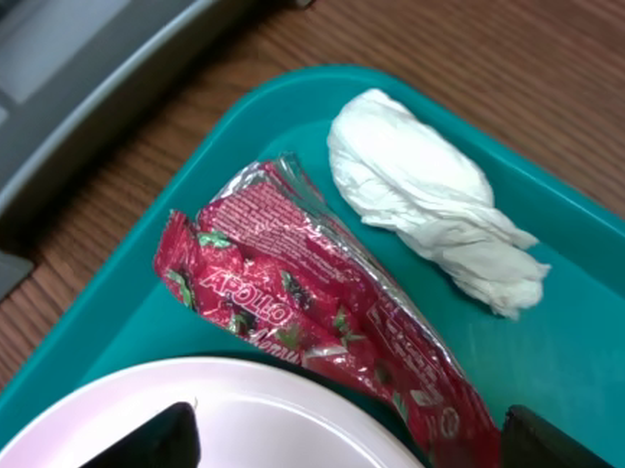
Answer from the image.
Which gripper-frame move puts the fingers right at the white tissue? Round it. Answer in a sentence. To touch the white tissue, the robot must shift its gripper 0.02 meters to the right, 0.03 meters up and 0.07 meters forward.
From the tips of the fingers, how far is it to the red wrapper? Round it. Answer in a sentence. The distance from the fingertips to the red wrapper is 0.08 meters.
